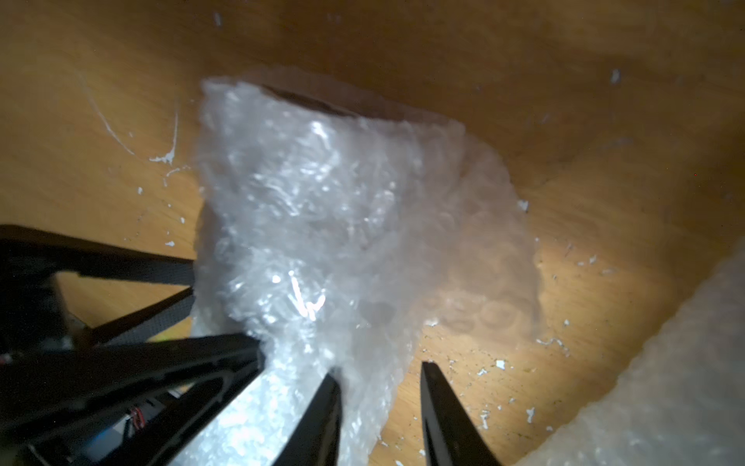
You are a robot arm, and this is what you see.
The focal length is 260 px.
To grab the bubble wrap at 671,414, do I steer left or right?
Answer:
Right, judging by the image.
